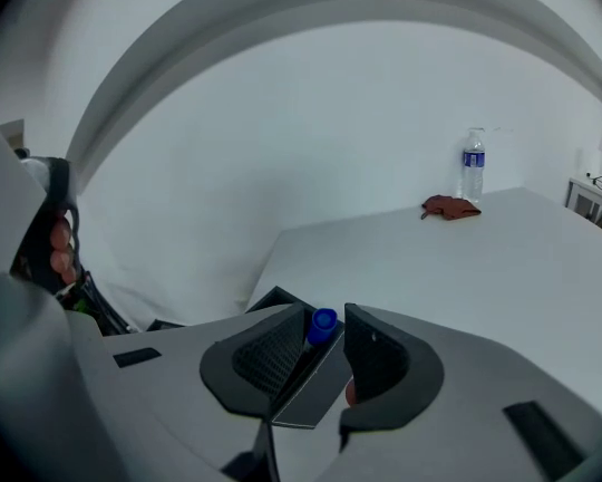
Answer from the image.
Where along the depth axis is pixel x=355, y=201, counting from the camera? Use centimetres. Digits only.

45.1

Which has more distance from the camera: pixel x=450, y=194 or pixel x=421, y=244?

pixel x=450, y=194

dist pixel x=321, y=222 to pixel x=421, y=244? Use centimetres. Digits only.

27.9

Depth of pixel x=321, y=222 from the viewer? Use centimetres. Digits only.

49.8

